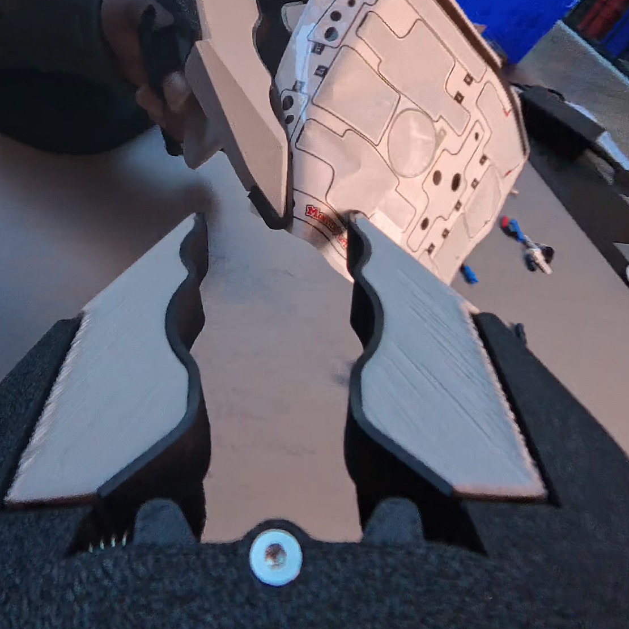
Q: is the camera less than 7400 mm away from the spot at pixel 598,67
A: Yes.
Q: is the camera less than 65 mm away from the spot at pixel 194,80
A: No.
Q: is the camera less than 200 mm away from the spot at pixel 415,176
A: Yes.
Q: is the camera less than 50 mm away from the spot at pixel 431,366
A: No.
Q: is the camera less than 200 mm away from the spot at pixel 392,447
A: Yes.
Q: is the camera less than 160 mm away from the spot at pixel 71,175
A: No.
